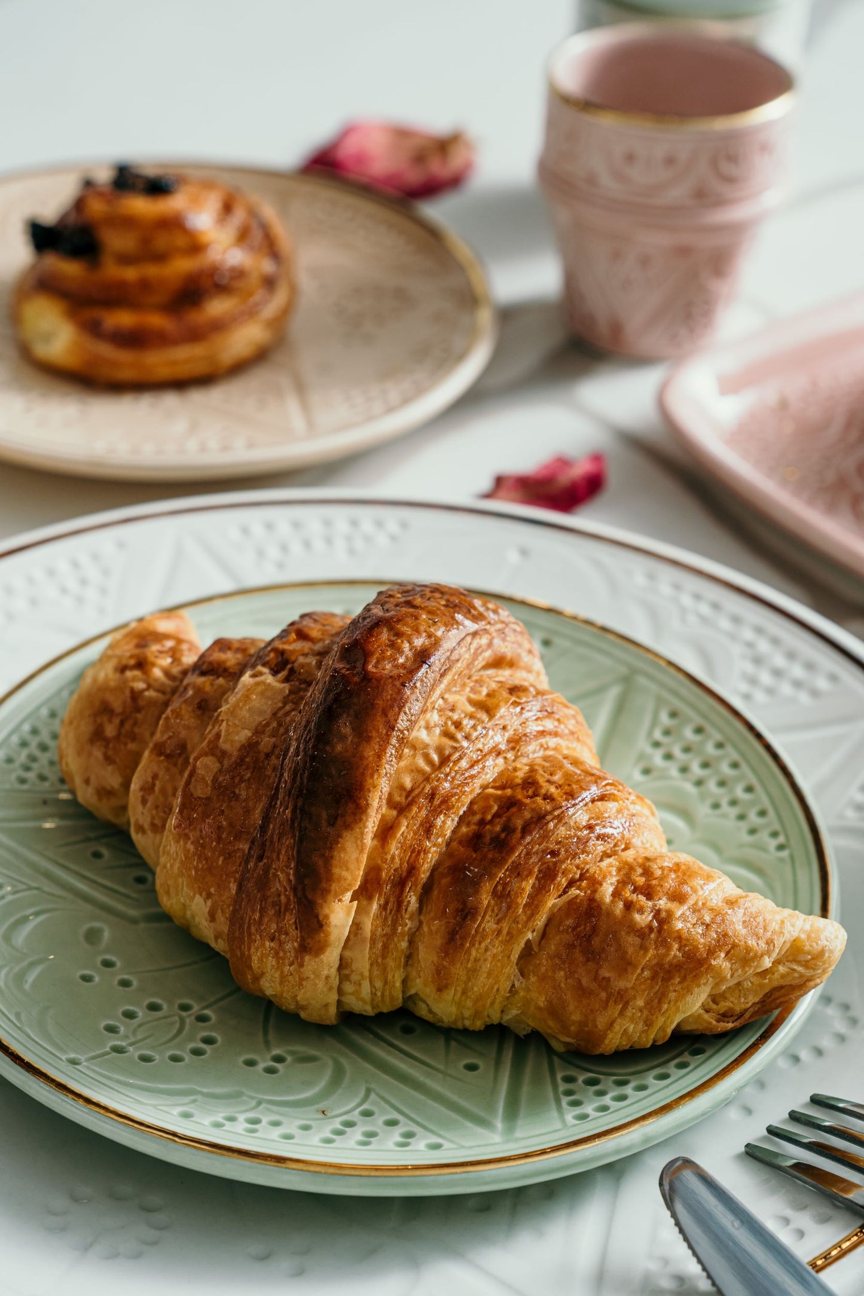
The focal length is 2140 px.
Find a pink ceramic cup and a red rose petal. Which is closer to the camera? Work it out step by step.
Pink ceramic cup: pixel (658, 178), depth ≈ 56.2 cm
Red rose petal: pixel (397, 158), depth ≈ 69.3 cm
Comparison: 56.2 < 69.3
Closer to the camera: pink ceramic cup
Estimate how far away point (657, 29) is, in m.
0.60
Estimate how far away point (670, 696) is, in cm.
44.4
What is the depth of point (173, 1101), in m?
0.37
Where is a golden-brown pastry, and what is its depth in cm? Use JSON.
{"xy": [424, 837], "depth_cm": 38.8}
